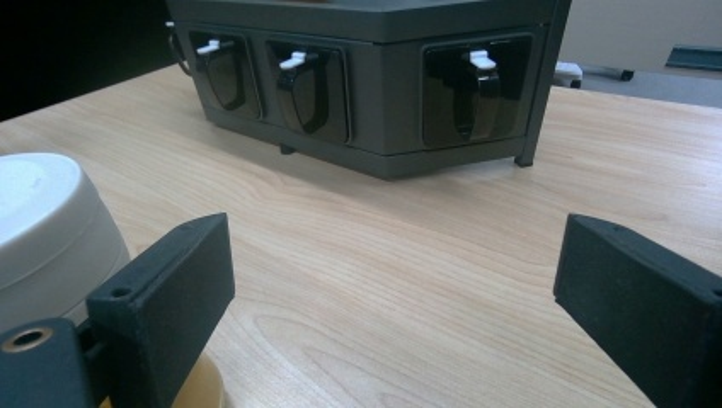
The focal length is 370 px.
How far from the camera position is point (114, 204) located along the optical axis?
0.345m

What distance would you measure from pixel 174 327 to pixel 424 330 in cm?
17.0

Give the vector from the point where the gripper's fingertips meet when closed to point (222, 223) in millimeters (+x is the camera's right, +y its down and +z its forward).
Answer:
(-43, -2, -22)

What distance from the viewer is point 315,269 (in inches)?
10.17

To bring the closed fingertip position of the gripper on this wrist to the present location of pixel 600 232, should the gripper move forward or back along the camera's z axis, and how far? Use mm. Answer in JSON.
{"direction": "back", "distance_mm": 29}

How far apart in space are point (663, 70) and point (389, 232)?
1608 mm

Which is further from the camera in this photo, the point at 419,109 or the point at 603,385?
the point at 419,109

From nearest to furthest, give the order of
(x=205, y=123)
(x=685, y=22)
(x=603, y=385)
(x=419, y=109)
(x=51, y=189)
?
(x=51, y=189), (x=603, y=385), (x=419, y=109), (x=205, y=123), (x=685, y=22)

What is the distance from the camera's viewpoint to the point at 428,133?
12.45 inches

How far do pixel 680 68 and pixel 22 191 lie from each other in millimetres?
1807

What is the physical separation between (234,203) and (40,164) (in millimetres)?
220

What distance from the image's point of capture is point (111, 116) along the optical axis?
528mm

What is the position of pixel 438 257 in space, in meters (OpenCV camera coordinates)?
(0.055, 0.038, 0.262)

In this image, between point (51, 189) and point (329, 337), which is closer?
point (51, 189)

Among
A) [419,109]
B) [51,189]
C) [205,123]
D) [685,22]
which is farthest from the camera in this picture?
[685,22]

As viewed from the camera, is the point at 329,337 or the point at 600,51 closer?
the point at 329,337

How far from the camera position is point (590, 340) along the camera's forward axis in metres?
0.209

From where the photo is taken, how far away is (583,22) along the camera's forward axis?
1.411m

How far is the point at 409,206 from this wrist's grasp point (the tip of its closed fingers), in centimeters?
20.2

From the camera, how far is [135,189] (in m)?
0.365

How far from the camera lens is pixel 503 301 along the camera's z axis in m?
0.233

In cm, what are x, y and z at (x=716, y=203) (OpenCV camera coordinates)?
(28.8, -0.1, 29.8)

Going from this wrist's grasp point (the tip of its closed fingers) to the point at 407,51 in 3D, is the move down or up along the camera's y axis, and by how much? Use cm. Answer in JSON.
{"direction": "up", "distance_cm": 12.0}

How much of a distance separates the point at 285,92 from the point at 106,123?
35.0 centimetres

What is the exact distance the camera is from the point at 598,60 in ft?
4.756

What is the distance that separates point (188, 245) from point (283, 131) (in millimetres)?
331

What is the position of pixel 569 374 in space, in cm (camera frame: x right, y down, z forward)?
(11.0, 9.0, 19.4)
